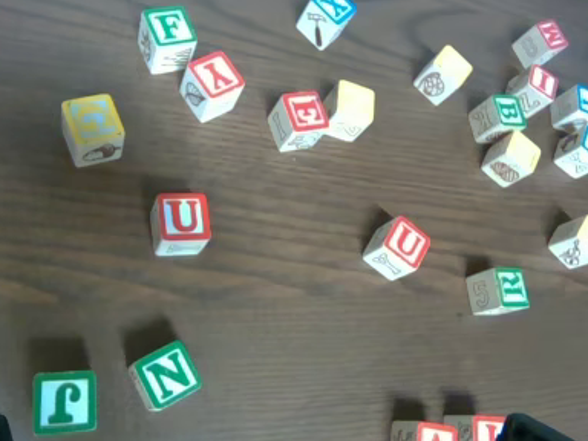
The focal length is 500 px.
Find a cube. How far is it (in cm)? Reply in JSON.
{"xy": [65, 389], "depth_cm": 25.2}
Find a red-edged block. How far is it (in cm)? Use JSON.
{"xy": [435, 434], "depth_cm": 31.4}
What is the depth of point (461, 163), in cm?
42.8
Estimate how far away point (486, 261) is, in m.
0.41
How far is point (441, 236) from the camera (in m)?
0.40
